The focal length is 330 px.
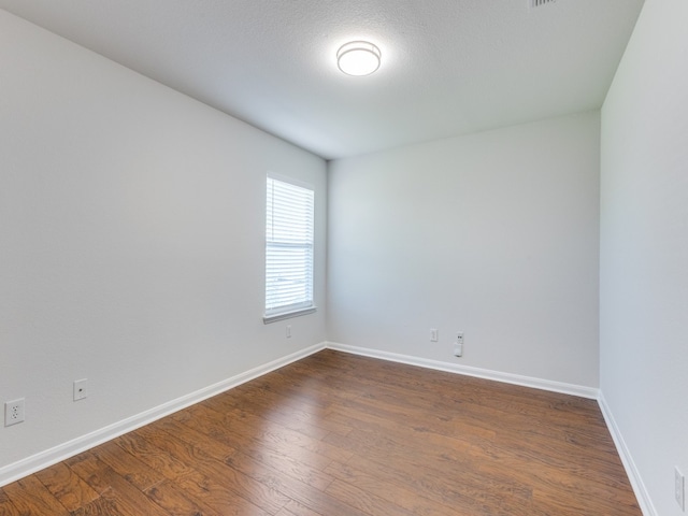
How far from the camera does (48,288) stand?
1.89 m

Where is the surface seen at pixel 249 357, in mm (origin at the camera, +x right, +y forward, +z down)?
(-923, 3209, 976)

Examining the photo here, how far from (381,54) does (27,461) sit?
310 cm

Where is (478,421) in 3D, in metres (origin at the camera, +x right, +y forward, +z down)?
(0.99, 2.41, 1.21)

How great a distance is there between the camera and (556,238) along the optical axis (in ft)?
9.68

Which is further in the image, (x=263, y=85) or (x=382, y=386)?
(x=382, y=386)

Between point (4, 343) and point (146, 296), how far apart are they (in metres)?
0.75

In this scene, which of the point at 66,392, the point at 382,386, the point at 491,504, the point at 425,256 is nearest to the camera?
the point at 491,504

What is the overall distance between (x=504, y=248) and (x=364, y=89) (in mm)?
1974

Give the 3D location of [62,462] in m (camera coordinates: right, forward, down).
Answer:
(-1.63, 1.90, 1.19)

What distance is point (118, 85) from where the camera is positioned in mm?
2195

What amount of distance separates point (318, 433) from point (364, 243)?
2289 millimetres

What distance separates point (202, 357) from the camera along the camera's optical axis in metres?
2.76

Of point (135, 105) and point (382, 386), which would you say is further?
point (382, 386)

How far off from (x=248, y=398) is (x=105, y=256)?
1.55 m

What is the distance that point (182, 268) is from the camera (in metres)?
2.60

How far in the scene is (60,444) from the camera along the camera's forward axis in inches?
75.9

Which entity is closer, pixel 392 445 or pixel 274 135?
pixel 392 445

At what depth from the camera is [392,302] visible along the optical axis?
3812 mm

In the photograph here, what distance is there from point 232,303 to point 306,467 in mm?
1610

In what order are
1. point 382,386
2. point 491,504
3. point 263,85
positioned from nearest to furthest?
point 491,504, point 263,85, point 382,386

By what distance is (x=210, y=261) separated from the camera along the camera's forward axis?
282 cm

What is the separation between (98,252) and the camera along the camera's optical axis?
6.89 ft
